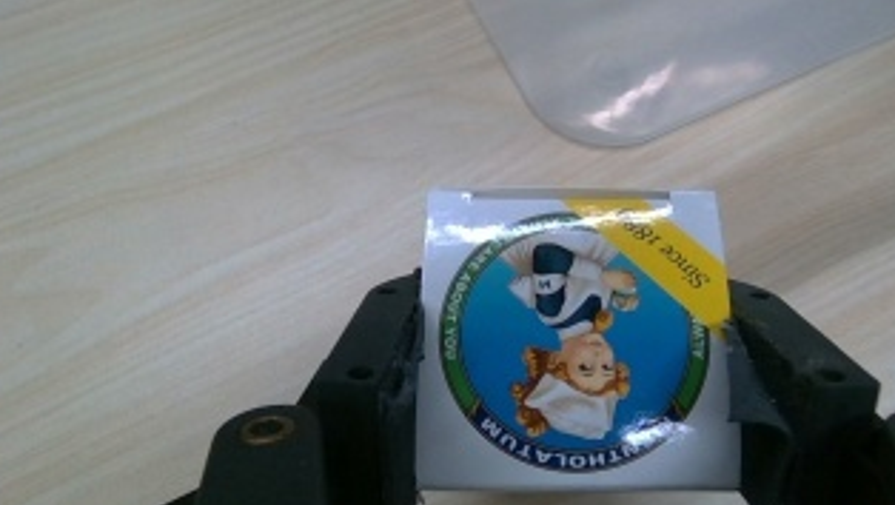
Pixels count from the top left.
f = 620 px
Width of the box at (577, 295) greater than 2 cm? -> Yes.
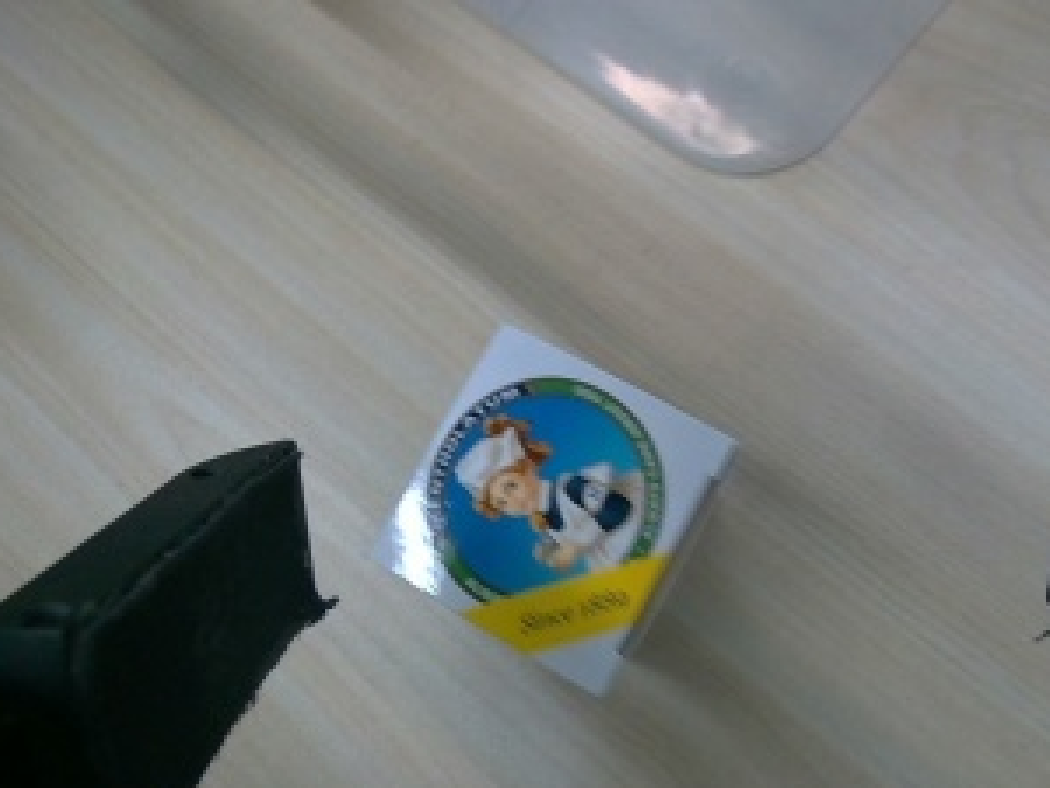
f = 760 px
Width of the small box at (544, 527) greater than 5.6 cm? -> No.
